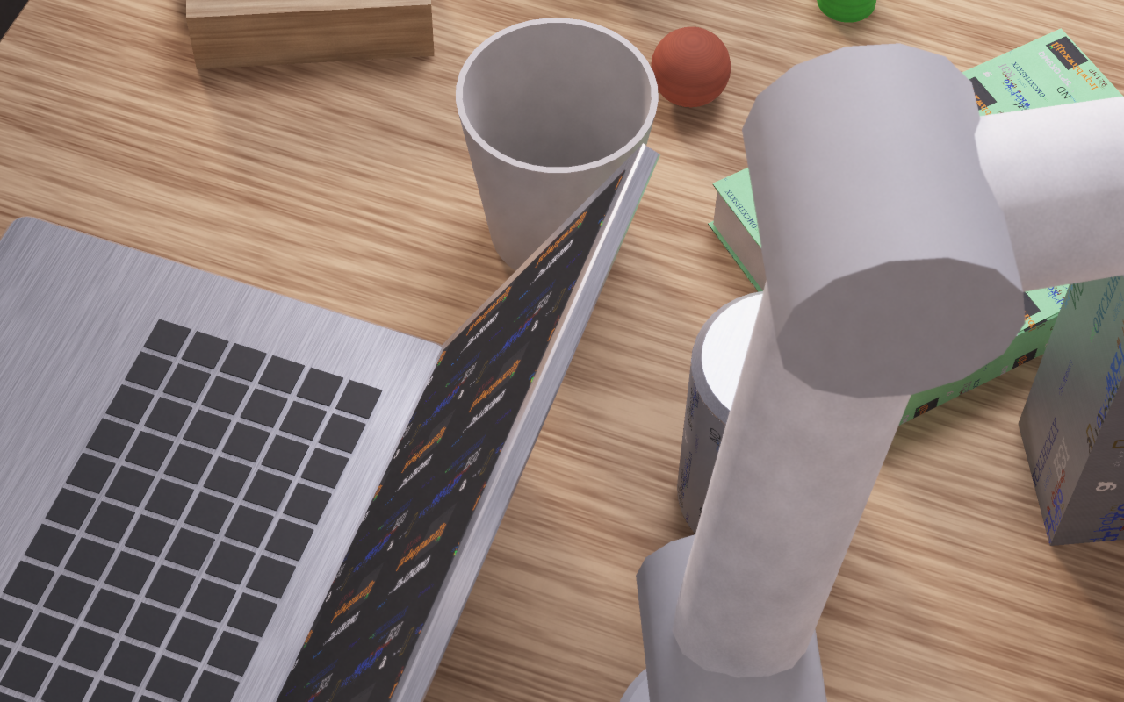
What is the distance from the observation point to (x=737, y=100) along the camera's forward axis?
104.9cm

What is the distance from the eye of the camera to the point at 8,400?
93.3 cm

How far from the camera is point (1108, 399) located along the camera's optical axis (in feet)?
2.675

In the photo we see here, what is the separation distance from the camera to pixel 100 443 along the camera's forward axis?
0.920 meters

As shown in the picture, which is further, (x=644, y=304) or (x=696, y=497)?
(x=644, y=304)

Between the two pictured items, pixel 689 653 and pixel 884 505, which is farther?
pixel 884 505

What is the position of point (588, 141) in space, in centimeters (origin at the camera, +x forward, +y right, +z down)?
(99.3, 1.3, -10.0)

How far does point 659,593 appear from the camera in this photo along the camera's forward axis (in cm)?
75.2

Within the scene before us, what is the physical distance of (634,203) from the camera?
2.531 ft

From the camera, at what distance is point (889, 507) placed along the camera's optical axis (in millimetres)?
921

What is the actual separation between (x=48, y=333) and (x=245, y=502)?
0.431 ft

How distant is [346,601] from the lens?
32.43 inches

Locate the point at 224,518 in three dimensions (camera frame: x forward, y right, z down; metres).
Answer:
(0.900, -0.146, 0.072)

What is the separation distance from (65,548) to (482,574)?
0.586 ft

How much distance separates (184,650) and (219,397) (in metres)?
0.124

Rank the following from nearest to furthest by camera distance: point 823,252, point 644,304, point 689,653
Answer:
point 823,252 < point 689,653 < point 644,304

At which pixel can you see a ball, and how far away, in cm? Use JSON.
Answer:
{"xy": [691, 67], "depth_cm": 101.5}
